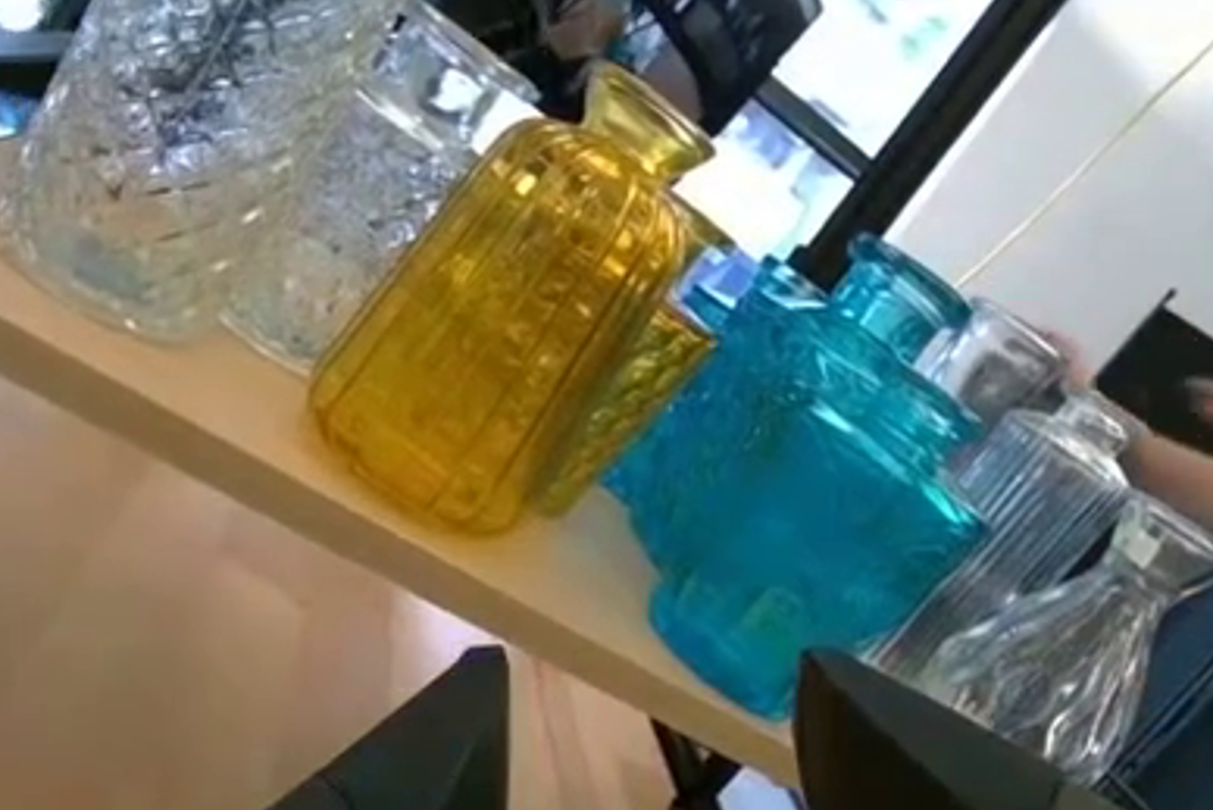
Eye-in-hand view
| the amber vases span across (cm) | 6.0 |
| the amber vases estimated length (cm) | 11.6 |
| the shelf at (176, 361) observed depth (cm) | 23.9 |
